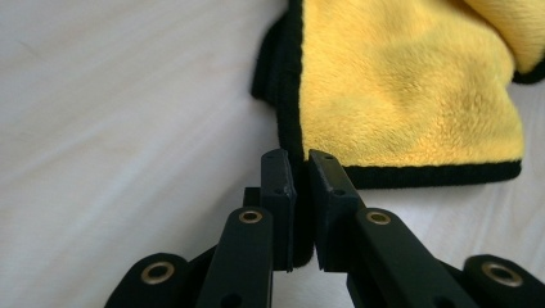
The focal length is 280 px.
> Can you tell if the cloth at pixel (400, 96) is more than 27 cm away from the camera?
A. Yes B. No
B
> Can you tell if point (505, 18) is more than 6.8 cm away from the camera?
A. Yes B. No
A
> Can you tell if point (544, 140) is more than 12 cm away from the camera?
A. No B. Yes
B
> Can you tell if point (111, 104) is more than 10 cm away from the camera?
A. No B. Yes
B
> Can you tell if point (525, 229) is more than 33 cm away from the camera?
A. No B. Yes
A
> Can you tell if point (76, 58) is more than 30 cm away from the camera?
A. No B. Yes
A
